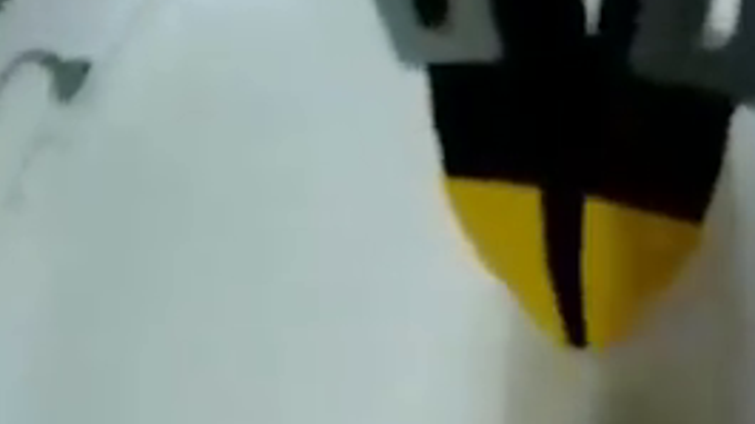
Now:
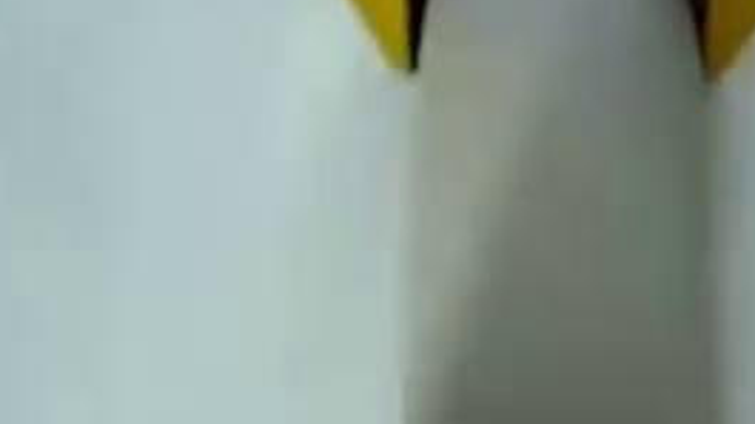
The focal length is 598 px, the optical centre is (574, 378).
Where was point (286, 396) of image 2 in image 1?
[434, 375]
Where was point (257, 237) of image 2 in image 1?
[414, 260]
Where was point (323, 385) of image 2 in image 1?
[465, 367]
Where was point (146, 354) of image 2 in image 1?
[312, 345]
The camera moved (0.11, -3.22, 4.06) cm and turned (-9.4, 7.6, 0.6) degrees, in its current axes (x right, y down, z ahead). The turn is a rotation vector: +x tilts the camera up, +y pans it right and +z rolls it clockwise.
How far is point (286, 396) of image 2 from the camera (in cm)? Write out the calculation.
Same point in image 1: (434, 375)
Lens distortion: too large to triangulate
Depth by eye ≈ 12.4 cm
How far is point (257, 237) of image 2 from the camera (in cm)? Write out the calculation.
Same point in image 1: (414, 260)
Lens distortion: too large to triangulate
Depth by eye ≈ 12.8 cm
